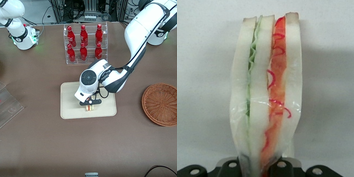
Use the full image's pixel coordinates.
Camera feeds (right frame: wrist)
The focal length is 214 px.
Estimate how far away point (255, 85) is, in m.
0.133
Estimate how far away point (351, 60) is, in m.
0.213
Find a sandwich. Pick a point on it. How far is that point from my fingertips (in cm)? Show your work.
Where the fingertips would meet: at (263, 148), depth ≈ 16.3 cm
Sandwich: at (267, 99), depth ≈ 12.9 cm
Forward = object depth - fingertip depth = 12.9 - 16.3 = -3.4 cm
Right of the fingertips ≈ 0.5 cm
Down from the fingertips ≈ -4.0 cm
Straight-line distance = sqrt(forward^2 + right^2 + down^2) = sqrt((-3.4)^2 + 0.5^2 + (-4.0)^2) = 5.3 cm
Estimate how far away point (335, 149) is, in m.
0.243
